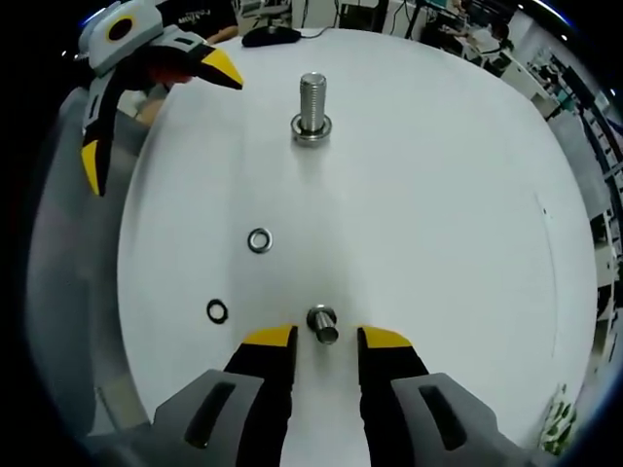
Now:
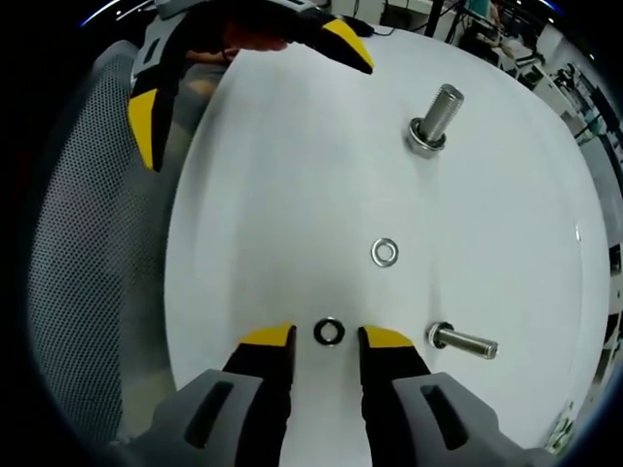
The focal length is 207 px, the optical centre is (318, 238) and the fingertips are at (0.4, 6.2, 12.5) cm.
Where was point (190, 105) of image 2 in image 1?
[134, 135]
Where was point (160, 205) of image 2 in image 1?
[111, 223]
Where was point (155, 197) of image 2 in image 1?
[109, 215]
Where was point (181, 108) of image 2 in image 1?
[127, 139]
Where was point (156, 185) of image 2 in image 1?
[109, 206]
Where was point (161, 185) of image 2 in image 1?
[112, 206]
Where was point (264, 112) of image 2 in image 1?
[193, 133]
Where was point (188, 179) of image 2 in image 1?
[131, 199]
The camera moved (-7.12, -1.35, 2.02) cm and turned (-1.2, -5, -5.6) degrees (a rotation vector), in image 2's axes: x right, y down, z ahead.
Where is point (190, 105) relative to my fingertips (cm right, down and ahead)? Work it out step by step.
In image 1: (134, 135)
Lens distortion: too large to triangulate
Depth by eye ≈ 16.6 cm
Right of the camera ≈ -14.7 cm
Down from the camera ≈ -15.2 cm
From the fingertips = (right, down, depth) - fingertips = (-14.7, -15.2, 16.6) - (0.4, 6.2, 12.5) = (-15.1, -21.4, 4.1) cm
Would the fingertips close on that exact spot? no
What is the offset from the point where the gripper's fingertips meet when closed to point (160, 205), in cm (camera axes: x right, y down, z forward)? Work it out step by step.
In image 1: (111, 223)
Lens distortion: too large to triangulate
Depth by eye ≈ 14.3 cm
Right of the camera ≈ -14.1 cm
Down from the camera ≈ -2.9 cm
From the fingertips = (right, down, depth) - fingertips = (-14.1, -2.9, 14.3) - (0.4, 6.2, 12.5) = (-14.5, -9.1, 1.8) cm
Would the fingertips close on that exact spot? no
